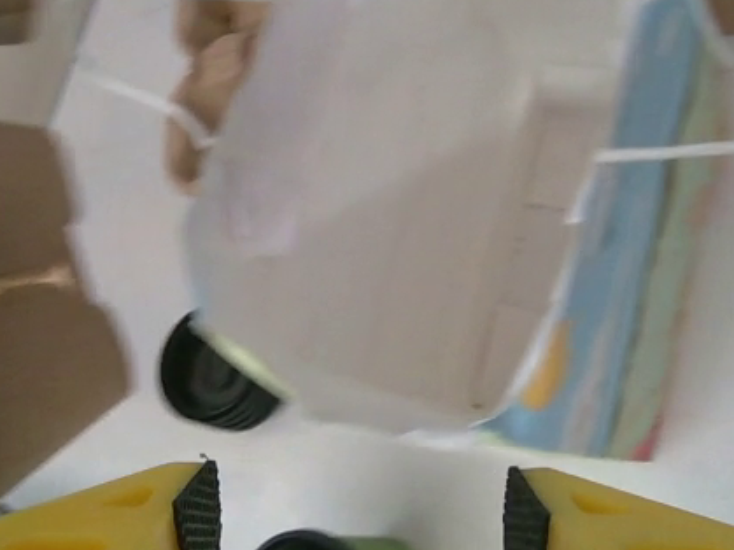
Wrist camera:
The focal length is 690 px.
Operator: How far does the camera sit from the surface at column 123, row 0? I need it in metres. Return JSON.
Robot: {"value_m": 0.756}
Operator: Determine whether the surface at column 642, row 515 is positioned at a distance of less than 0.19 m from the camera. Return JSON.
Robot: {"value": true}
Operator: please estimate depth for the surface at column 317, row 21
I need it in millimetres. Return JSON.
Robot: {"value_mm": 276}
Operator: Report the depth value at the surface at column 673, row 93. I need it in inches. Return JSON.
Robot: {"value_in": 10.7}
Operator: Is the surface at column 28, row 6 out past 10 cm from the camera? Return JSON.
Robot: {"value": true}
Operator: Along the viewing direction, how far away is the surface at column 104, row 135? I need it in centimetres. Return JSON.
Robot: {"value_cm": 71.4}
